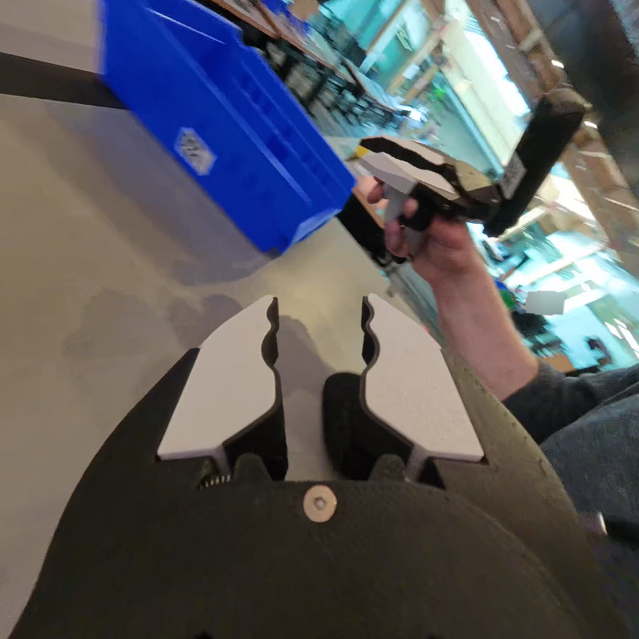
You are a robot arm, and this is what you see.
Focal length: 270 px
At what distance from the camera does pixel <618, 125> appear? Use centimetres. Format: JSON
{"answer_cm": 274.7}
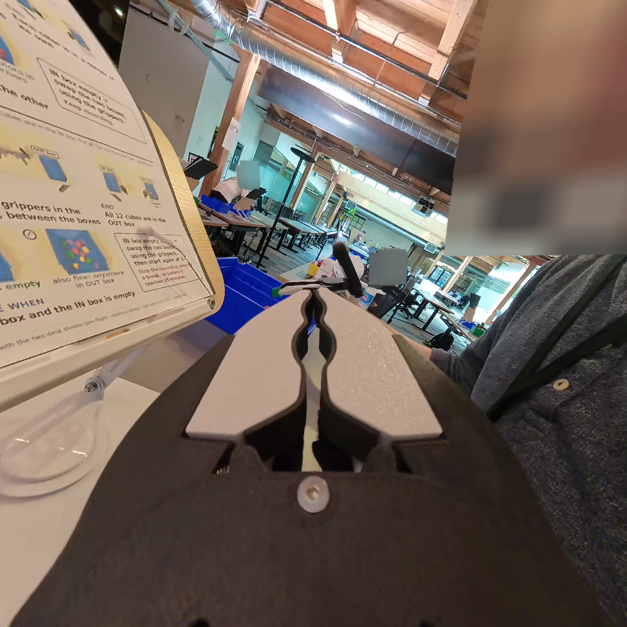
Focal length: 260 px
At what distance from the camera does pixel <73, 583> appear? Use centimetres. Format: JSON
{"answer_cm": 4.2}
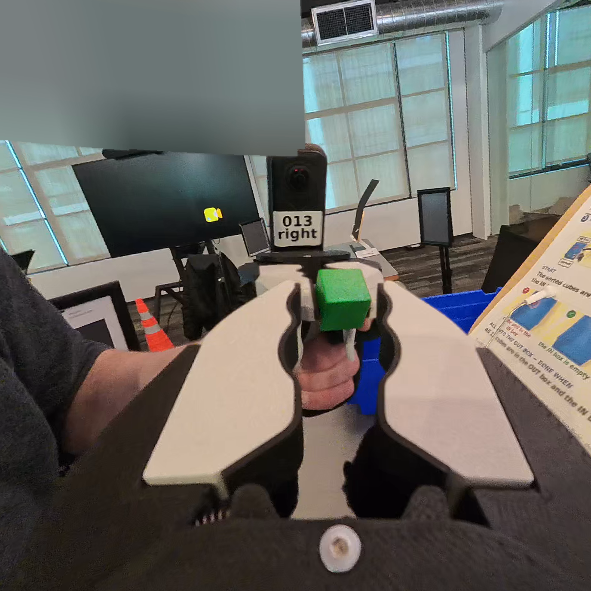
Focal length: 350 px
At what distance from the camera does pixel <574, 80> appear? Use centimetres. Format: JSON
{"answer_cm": 428.6}
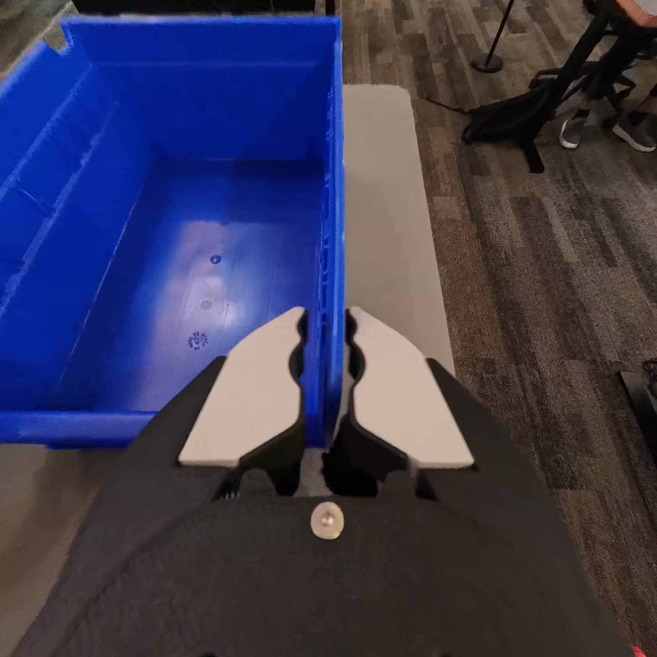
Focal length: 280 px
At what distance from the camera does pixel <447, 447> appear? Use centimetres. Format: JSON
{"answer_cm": 6.6}
